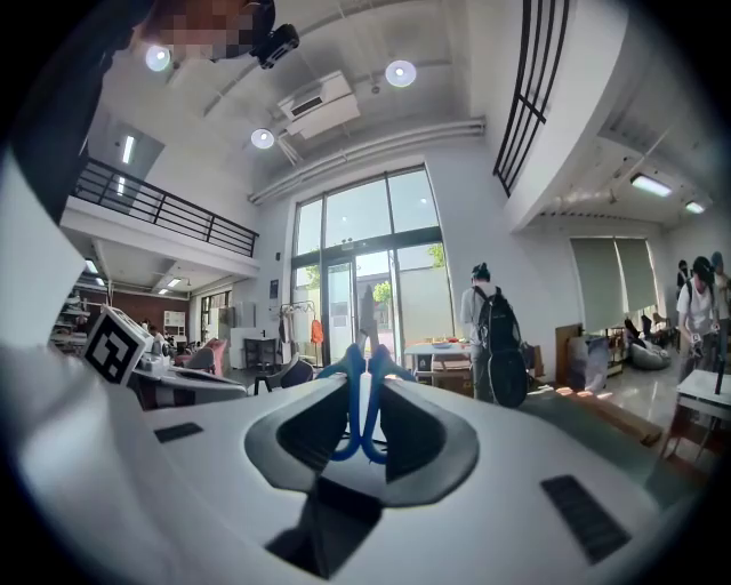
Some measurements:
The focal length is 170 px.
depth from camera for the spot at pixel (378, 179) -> About 151.2 in
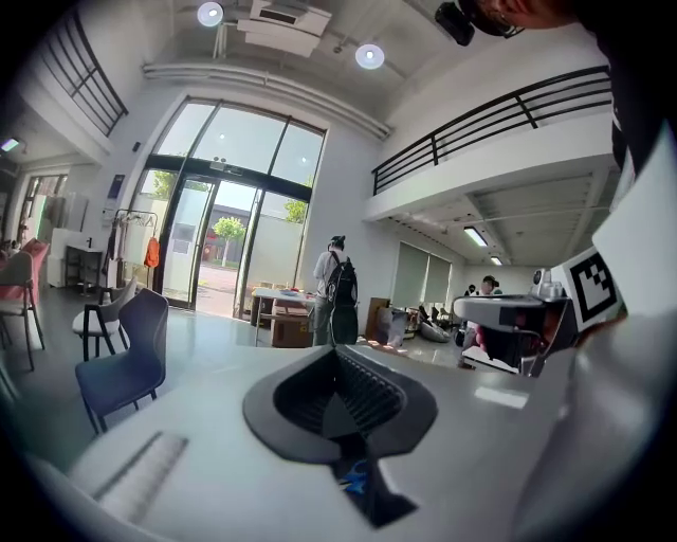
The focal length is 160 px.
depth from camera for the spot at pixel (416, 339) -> About 151.4 in
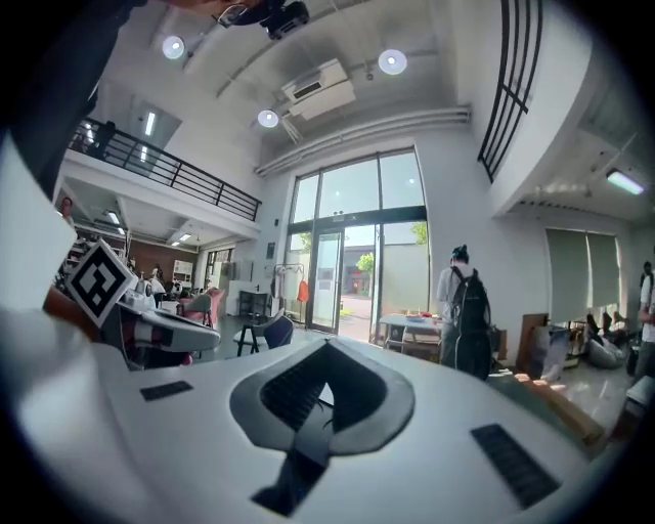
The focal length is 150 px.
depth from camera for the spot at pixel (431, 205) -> About 101.9 in
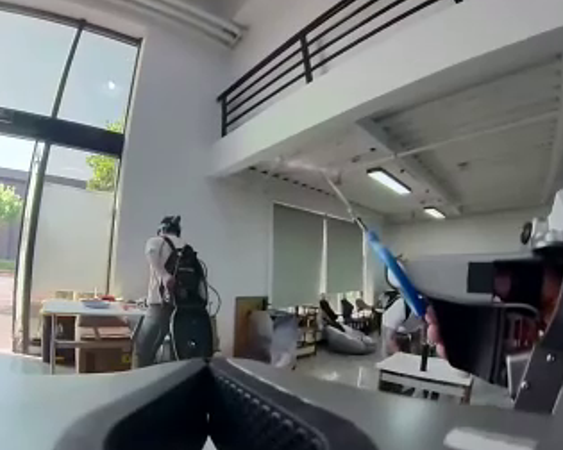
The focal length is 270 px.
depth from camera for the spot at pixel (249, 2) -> About 143.4 in
